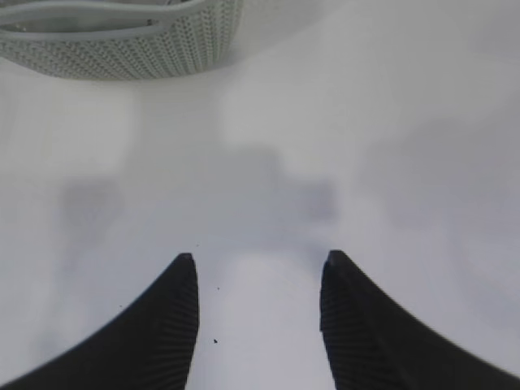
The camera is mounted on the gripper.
**Question:** Shift the hand to face the basket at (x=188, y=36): how much over and up or down?
**Answer:** Left by 3.0 centimeters, then up by 5.7 centimeters

**Question:** Is the basket still farther away than 5 centimeters along the line the tool tip is pointing? Write 1 for yes and 0 for no.
**Answer:** 1

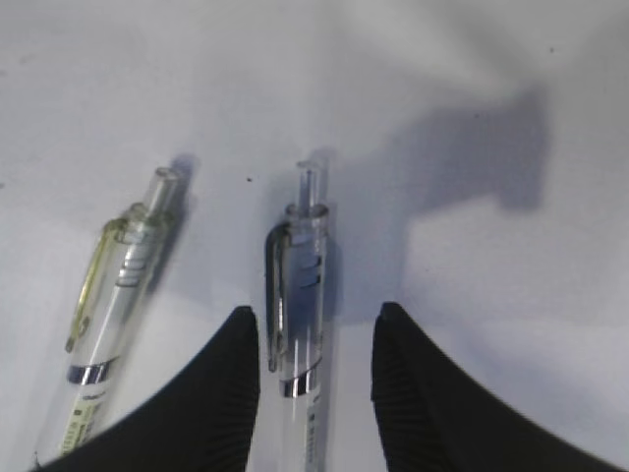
**Question:** Shift the hand to face the pen at (x=130, y=245): how much over and up or down?
**Answer:** Left by 4.4 centimeters, then up by 1.8 centimeters

